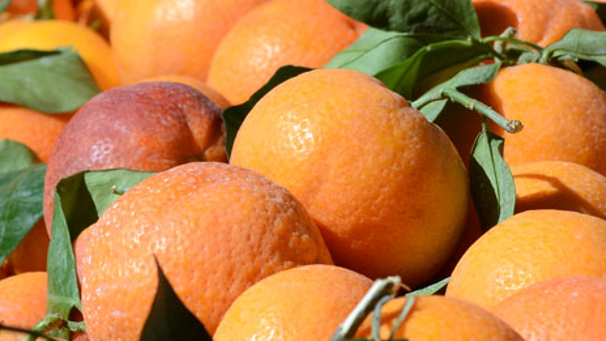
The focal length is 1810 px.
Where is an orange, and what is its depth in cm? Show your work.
Pixel: (188, 248)
Endpoints: (81, 298), (293, 199)
Apparent span = sqrt((293 - 81)**2 + (298 - 199)**2) = 234 px
Physical span ~ 6.7 cm
Depth = focal length * physical span / apparent span = 1810 * 6.7 / 234 = 51.8 cm
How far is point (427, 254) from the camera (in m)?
0.566
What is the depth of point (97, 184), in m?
0.586
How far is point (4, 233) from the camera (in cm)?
64.6
